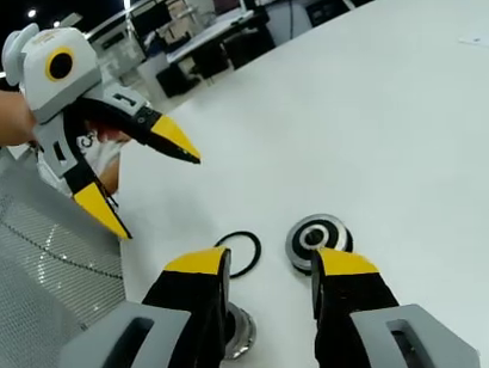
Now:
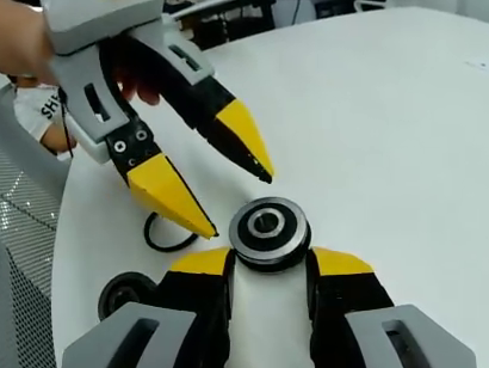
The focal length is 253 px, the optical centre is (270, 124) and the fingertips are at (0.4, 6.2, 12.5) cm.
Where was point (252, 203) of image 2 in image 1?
[300, 222]
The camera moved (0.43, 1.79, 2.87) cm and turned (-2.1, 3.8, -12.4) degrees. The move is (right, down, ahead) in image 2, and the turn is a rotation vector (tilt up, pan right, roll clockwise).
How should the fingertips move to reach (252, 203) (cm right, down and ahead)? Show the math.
Same point in image 1: (300, 222)
Lens distortion: too large to triangulate
Depth ≈ 14.0 cm
Right of the camera ≈ -1.0 cm
Down from the camera ≈ 4.6 cm
From the fingertips = (right, down, depth) - fingertips = (-1.0, 4.6, 14.0) - (0.4, 6.2, 12.5) = (-1.4, -1.6, 1.5) cm
Between the fingers? maybe
